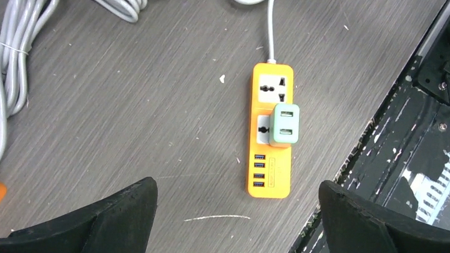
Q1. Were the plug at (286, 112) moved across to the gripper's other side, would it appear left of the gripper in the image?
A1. yes

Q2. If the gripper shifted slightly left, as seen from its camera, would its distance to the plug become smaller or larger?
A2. larger

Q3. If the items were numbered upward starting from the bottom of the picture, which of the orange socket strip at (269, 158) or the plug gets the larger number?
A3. the plug

